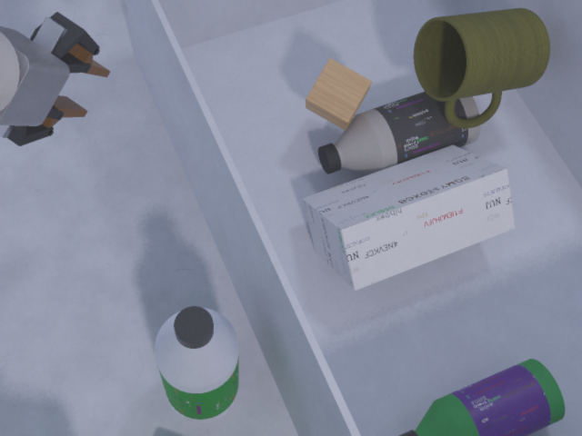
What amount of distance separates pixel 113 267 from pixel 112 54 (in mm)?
271

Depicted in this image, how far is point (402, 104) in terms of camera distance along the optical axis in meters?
0.85

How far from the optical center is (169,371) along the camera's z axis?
25.69 inches

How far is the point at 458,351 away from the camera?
80.4 cm

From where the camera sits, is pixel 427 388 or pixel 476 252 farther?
pixel 476 252

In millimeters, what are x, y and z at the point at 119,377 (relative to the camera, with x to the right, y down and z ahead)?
(-162, 151, 776)

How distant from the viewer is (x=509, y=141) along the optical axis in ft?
3.02

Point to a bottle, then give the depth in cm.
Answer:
(398, 134), 83.8 cm

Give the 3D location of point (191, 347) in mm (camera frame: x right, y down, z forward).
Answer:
(-76, 99, 625)

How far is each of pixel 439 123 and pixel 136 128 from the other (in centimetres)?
32.9

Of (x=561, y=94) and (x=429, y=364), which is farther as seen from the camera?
(x=561, y=94)

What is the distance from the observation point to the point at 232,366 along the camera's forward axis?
0.66 metres

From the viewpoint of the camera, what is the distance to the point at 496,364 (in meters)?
0.80

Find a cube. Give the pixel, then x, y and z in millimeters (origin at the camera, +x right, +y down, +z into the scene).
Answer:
(337, 94), at (46, -123, 812)

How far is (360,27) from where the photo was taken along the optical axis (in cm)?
98.5

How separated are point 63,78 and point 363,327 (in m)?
0.40

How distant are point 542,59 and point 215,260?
38.4 centimetres

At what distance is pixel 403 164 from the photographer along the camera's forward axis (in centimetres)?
84.0
